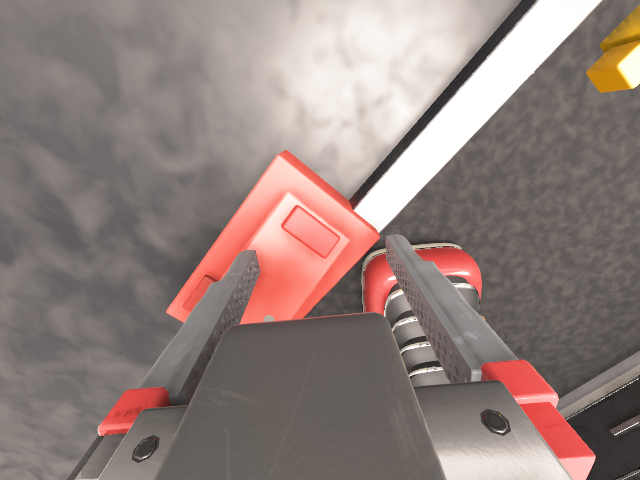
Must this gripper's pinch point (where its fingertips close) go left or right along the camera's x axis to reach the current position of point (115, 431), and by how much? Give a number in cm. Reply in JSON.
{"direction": "left", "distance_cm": 5.1}

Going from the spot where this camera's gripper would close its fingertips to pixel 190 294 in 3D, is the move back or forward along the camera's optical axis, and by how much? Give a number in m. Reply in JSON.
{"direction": "forward", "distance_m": 0.037}

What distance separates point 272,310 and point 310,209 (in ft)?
0.238

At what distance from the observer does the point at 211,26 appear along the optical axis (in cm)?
18.0

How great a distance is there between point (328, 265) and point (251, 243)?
54 millimetres

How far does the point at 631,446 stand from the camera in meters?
1.228

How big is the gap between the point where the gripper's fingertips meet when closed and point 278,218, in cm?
3.6

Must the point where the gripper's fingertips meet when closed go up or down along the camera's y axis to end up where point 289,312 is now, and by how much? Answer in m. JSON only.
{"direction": "down", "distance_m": 0.041}

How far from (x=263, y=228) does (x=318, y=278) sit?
1.98 inches

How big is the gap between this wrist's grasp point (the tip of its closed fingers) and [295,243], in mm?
20

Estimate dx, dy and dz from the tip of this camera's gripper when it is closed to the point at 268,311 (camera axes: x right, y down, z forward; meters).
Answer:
(-0.036, 0.039, 0.010)

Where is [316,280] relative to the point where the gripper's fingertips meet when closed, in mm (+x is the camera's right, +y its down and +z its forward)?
(-3, 19, 14)

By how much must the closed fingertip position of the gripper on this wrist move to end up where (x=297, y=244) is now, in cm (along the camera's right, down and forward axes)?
(-1.6, -0.6, 0.8)

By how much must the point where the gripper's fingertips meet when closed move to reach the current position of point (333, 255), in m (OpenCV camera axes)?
(0.008, 0.002, 0.014)

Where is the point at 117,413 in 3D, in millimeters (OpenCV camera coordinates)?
(-52, 45, 68)

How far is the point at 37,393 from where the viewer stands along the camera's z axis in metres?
0.317

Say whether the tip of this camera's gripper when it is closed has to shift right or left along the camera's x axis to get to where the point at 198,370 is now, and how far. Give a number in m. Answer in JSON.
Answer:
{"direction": "left", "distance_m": 0.040}

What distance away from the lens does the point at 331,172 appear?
0.714 ft

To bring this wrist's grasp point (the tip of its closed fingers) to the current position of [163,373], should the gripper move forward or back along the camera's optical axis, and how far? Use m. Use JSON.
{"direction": "back", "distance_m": 0.087}

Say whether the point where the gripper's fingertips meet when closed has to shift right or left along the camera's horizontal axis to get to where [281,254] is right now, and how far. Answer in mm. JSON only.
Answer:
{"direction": "left", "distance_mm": 26}
